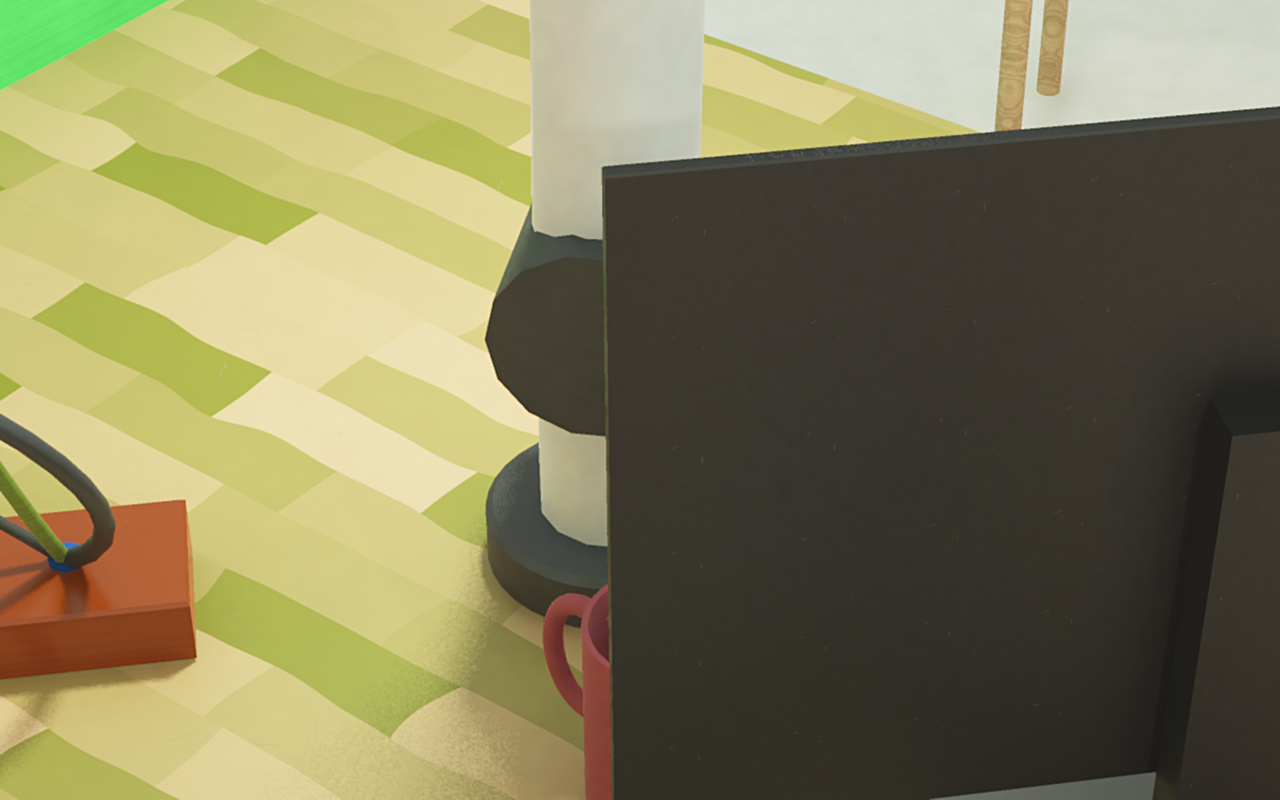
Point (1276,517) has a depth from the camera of 42.3 inches.
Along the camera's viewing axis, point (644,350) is 39.8 inches out.
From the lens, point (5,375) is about 61.6 inches away.
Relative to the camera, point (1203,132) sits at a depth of 39.1 inches.
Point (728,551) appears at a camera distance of 42.3 inches.
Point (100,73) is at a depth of 72.7 inches.
